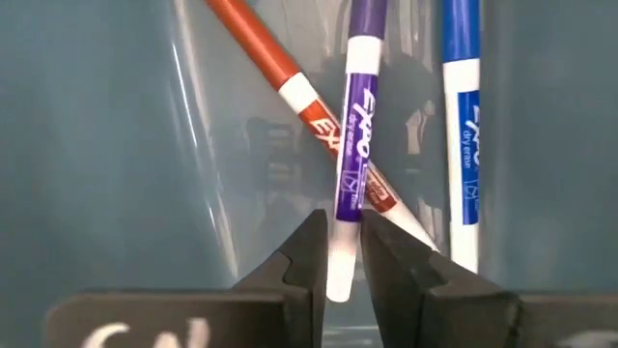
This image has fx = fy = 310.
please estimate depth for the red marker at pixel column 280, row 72 11.1 centimeters
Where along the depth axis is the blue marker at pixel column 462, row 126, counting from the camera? 10.9 centimeters
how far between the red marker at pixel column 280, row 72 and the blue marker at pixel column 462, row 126 6.6 centimeters
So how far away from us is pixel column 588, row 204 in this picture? 10.4 centimeters
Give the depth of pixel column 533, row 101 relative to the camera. 10.7 centimeters
